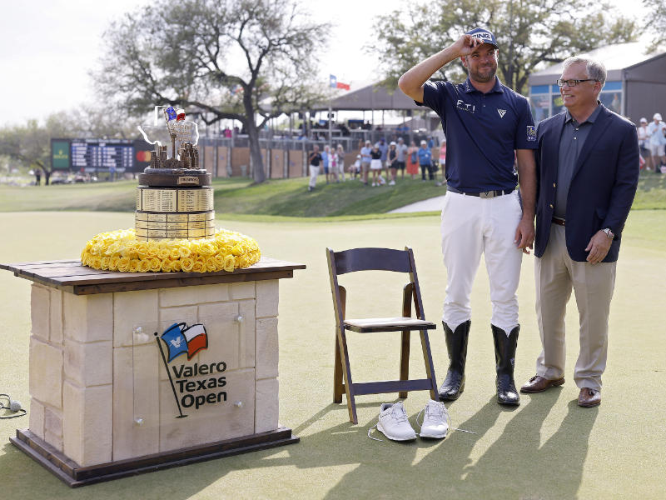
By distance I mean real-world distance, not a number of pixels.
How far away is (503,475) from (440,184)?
28569 millimetres

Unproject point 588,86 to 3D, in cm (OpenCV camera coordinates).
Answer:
(163, -104, 568)

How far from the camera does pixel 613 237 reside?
5.62 m

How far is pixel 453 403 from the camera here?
574cm

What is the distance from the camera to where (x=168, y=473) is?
4395 mm

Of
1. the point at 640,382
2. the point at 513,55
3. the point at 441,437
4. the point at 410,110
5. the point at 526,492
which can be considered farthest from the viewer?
the point at 410,110

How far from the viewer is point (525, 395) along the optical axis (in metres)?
6.00

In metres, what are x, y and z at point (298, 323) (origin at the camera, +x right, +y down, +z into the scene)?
(-0.32, 0.68, 8.21)

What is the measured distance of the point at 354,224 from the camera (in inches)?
806

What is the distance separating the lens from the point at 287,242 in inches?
591

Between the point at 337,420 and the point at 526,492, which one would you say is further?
the point at 337,420

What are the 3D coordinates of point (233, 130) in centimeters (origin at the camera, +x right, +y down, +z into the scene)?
(-615, -738, 5464)

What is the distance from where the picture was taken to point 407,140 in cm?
4744

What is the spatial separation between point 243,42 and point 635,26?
2301 cm

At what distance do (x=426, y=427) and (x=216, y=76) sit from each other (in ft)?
142

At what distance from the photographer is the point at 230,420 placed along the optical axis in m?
4.79

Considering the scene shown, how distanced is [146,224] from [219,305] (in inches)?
22.7

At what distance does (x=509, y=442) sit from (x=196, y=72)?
142 ft

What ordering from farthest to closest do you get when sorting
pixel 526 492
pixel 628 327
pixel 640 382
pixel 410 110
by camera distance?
pixel 410 110 → pixel 628 327 → pixel 640 382 → pixel 526 492

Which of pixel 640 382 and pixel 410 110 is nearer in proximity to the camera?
pixel 640 382

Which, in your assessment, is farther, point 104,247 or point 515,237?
point 515,237

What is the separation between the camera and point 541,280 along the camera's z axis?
610cm

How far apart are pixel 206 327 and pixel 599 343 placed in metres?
2.69
